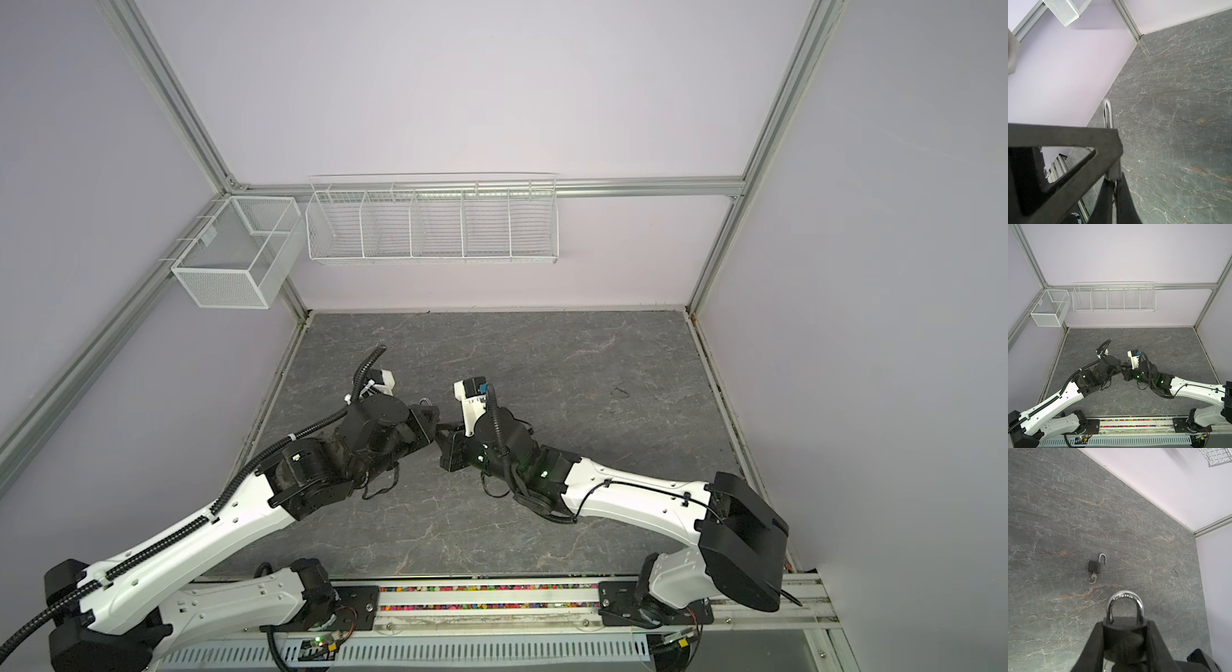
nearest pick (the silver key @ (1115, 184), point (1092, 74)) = silver key @ (1115, 184)
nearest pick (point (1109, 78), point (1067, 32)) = point (1067, 32)
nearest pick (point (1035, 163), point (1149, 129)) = point (1035, 163)
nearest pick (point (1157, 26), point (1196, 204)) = point (1196, 204)
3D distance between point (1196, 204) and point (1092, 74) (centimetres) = 56.5
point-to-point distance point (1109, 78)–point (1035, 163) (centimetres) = 61.4
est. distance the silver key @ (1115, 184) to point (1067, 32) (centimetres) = 59.0
